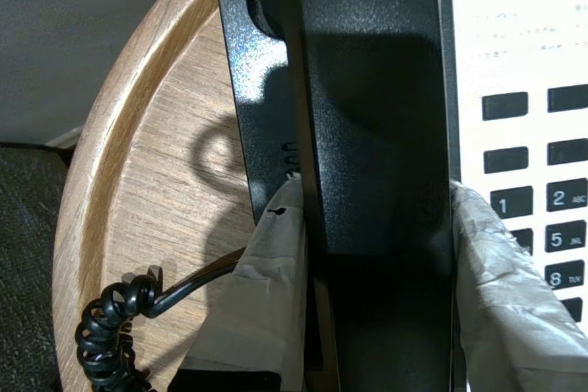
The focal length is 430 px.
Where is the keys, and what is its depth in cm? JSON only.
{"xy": [573, 203], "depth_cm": 15.3}
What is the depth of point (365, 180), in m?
0.087
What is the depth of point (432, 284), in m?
0.091
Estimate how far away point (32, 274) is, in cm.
44.6
